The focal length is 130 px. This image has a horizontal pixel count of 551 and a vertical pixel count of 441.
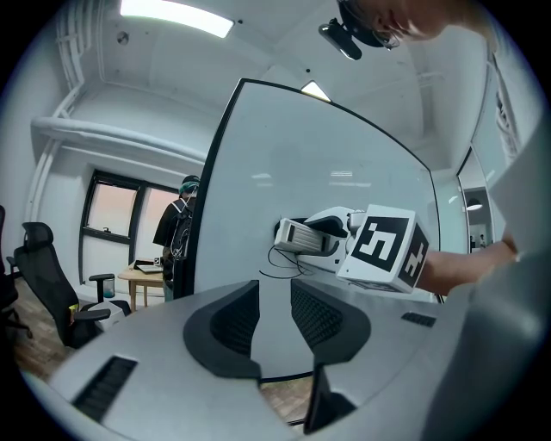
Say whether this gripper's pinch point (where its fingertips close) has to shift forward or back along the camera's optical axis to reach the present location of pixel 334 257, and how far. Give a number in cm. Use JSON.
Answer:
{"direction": "forward", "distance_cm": 6.7}

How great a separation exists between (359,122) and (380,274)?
0.58 meters

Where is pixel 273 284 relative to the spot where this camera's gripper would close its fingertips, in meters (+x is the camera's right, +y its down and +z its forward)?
(-0.012, 0.076, 0.136)

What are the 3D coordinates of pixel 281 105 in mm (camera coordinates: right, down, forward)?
(17, -345, 318)

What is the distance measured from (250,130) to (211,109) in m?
2.21

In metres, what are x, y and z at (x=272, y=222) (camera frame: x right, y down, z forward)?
(-0.006, 0.005, 0.263)

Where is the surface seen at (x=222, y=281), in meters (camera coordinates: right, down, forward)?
(-0.101, 0.117, 0.226)

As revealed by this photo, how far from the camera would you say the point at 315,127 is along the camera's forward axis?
0.33 metres

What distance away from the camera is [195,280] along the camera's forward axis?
0.21m

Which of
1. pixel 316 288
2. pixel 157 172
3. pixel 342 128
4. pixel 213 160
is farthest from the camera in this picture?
pixel 157 172

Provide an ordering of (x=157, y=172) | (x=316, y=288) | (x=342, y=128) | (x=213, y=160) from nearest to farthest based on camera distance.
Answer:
(x=316, y=288) → (x=213, y=160) → (x=342, y=128) → (x=157, y=172)

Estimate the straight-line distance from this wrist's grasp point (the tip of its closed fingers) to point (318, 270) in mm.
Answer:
190

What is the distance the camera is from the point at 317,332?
6.5 centimetres

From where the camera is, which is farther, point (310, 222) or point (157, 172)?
point (157, 172)

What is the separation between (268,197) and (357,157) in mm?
326

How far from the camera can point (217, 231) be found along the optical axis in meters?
0.24

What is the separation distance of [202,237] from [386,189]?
1.822 feet

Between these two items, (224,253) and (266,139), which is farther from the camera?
(266,139)

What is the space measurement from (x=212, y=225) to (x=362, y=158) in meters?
0.47

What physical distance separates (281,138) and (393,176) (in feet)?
1.47

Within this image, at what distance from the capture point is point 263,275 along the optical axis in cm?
24.4

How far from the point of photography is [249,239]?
9.77 inches

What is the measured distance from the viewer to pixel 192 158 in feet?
4.64

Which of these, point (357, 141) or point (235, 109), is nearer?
point (235, 109)

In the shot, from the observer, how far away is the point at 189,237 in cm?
22.2

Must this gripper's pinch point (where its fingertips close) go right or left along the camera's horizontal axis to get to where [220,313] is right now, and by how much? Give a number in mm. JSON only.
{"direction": "left", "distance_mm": 35}

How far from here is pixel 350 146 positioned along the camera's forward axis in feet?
1.15
